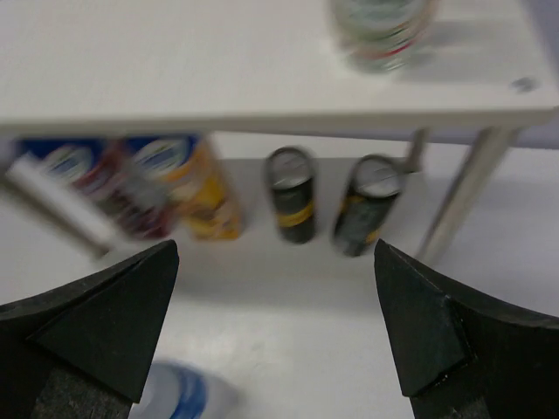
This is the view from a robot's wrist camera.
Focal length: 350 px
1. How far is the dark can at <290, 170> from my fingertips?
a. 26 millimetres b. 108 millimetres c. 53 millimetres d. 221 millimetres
d
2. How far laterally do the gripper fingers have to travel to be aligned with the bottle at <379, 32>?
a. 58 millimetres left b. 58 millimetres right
b
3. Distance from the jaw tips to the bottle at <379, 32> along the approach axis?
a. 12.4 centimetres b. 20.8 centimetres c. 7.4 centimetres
a
